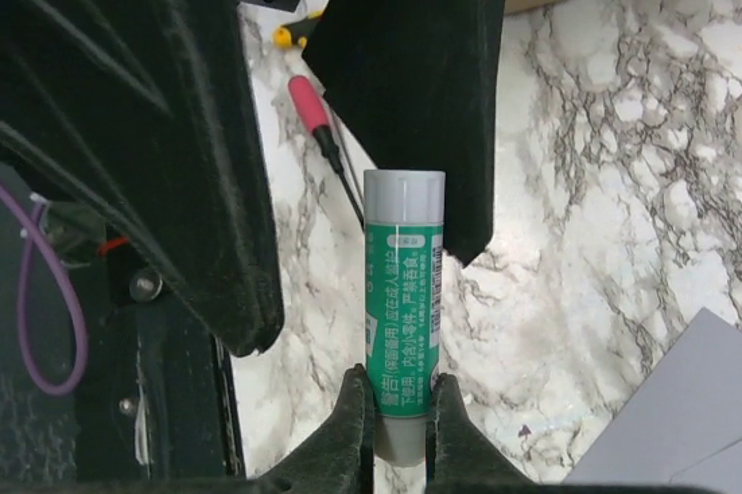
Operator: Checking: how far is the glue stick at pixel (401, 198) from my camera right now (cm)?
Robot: 11.9 centimetres.
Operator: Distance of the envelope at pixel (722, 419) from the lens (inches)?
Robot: 13.8 inches.
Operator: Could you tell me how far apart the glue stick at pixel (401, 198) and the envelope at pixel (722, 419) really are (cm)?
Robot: 32.1 centimetres.
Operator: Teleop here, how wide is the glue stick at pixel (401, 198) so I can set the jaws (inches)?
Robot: 0.7 inches.
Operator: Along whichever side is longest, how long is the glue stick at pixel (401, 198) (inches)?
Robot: 2.9 inches.
